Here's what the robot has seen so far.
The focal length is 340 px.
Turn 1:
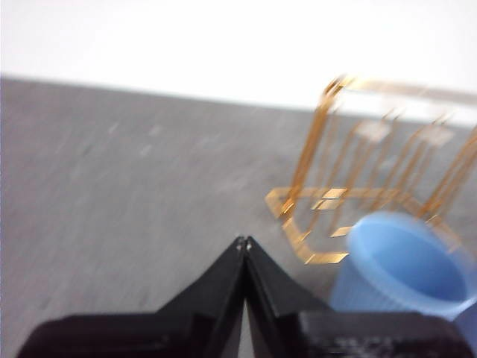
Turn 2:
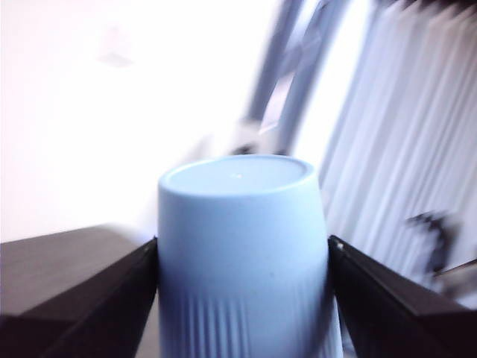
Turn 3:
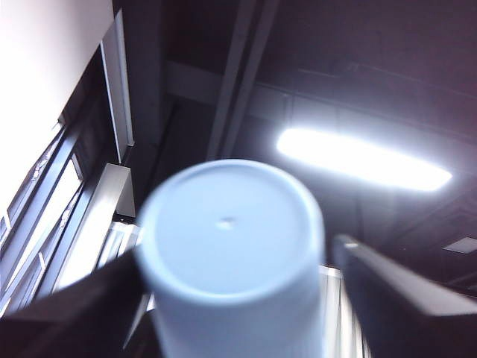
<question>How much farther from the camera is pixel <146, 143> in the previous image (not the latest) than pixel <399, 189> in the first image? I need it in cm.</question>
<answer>42.4 cm.</answer>
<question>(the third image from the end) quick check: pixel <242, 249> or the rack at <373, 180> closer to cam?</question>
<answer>Pixel <242, 249>.</answer>
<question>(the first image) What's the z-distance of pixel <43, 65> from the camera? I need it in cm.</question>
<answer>62.7 cm.</answer>
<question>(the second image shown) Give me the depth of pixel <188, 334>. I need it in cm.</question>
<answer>10.4 cm.</answer>
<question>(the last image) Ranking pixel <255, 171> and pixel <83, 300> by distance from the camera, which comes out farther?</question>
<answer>Pixel <255, 171>.</answer>
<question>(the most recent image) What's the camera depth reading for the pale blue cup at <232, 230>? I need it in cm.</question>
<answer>10.7 cm.</answer>
